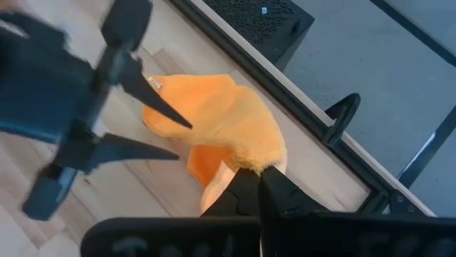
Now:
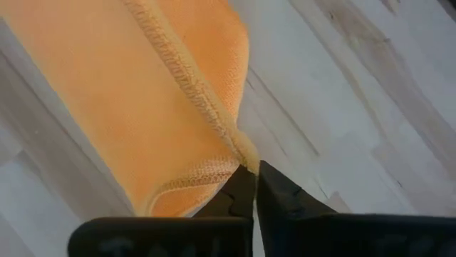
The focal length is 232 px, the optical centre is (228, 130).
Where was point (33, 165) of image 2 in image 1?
[71, 233]
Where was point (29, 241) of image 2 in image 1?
out of view
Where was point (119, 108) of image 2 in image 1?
[120, 195]
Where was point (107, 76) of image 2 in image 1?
[114, 178]
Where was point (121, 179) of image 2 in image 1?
hidden
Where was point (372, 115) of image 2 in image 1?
hidden
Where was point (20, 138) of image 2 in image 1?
[64, 218]
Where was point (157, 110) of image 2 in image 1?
[142, 194]
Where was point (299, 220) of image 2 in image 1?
on the gripper
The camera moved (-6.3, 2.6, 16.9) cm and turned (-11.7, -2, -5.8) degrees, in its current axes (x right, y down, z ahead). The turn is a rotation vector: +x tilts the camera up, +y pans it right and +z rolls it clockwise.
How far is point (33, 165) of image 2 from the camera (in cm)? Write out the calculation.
Match in image 1: (71, 233)
Lens distortion: small
Without the rotation = (71, 233) rotated by (11.7, 2, 5.8) degrees = (85, 165)
Shift in x = 85 - 33 = 52 px
Pixels from centre = 85 - 228 = -143 px
Depth = (focal length * move right - pixels from centre * move ahead) / shift = (232 * (-6.3) - (-143) * 16.9) / 52 = (-1461.6 - (-2416.7)) / 52 = 955.1 / 52 = 18.4 cm
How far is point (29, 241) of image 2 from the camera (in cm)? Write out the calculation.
Match in image 1: out of view, so can't triangulate
Depth by eye ≈ 18.1 cm
